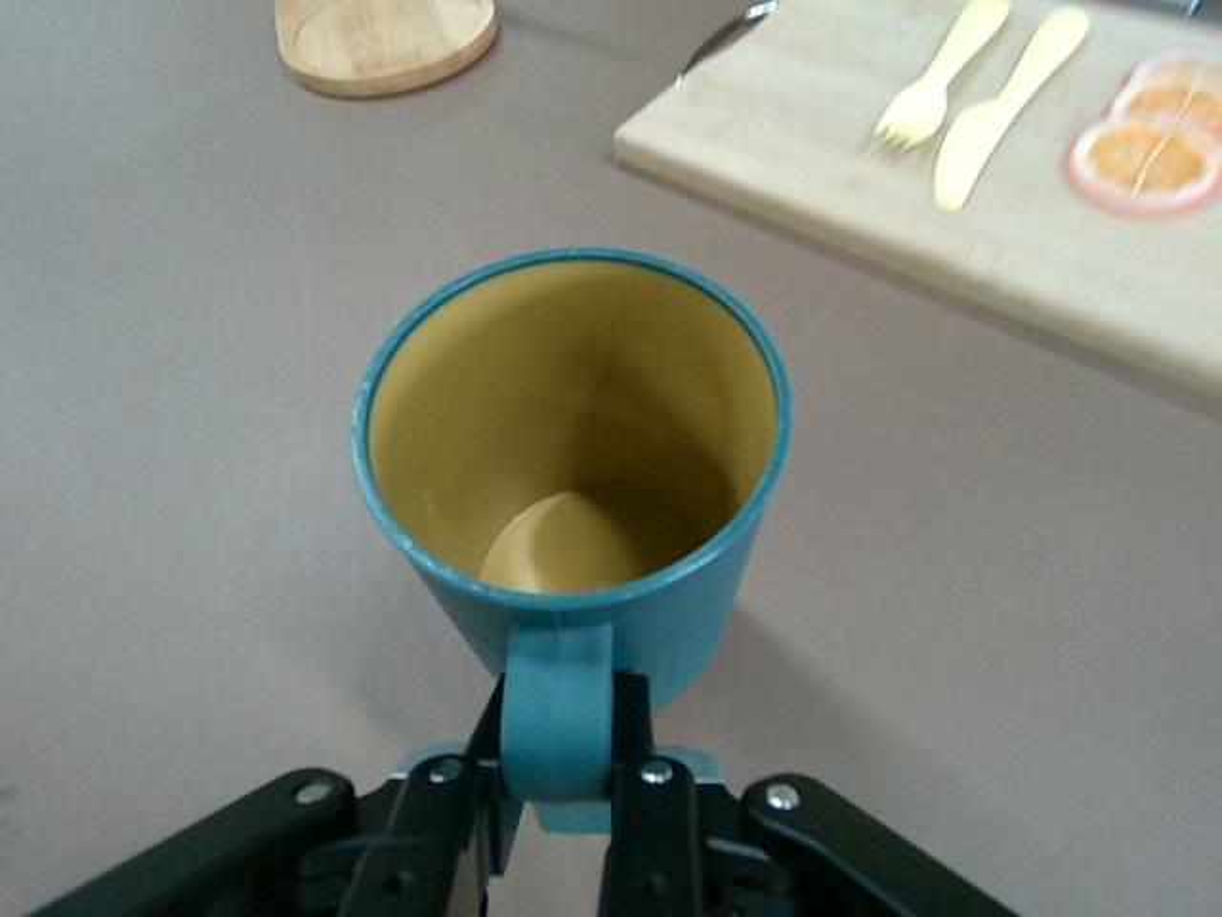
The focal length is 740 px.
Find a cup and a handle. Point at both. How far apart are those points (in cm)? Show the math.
Cup: pixel (569, 425), depth ≈ 19.5 cm
Handle: pixel (944, 67), depth ≈ 36.8 cm
Gap in the image plane ≈ 25.9 cm
Depth gap = 36.8 − 19.5 = 17.3 cm
Total distance = √(gap in the image plane² + depth gap²) = √(25.9² + 17.3²) = 31.1 cm
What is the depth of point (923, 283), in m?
0.32
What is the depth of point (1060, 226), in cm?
30.9
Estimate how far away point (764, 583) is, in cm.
24.7
